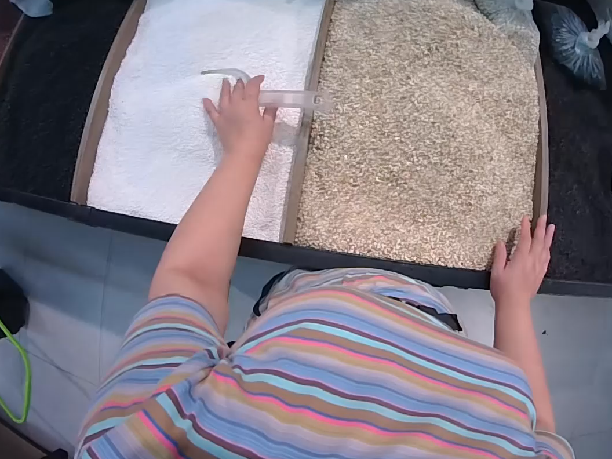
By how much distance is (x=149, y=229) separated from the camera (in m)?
0.561

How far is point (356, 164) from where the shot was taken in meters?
0.546

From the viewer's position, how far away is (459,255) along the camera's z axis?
1.745 feet

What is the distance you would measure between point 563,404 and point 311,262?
1557 millimetres

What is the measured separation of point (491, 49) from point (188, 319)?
0.619m

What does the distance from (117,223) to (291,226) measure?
1.006ft

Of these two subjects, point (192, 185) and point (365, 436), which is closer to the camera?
point (365, 436)

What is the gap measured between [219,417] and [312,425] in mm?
54

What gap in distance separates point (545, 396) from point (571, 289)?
0.229 meters

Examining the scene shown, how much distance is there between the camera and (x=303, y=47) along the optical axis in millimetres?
564

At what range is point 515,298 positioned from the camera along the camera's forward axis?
45.7 centimetres

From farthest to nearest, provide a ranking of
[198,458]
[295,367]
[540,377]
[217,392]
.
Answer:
[540,377]
[295,367]
[217,392]
[198,458]

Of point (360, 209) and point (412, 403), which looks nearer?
point (412, 403)

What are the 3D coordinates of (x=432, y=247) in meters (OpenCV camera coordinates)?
(0.199, 0.030, 0.537)

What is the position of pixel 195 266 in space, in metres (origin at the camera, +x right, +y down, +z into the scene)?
(-0.122, 0.041, 0.381)

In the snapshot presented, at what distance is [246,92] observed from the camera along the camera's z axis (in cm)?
49.0

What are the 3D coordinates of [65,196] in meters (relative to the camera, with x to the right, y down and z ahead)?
(-0.451, -0.054, 0.554)

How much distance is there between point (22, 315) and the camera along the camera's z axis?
4.366ft

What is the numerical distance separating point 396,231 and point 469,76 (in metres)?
0.299

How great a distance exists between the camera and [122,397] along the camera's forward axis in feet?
0.616

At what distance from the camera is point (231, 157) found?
1.522 feet

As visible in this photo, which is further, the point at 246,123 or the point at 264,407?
the point at 246,123

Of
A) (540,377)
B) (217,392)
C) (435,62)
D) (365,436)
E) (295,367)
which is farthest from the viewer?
(435,62)
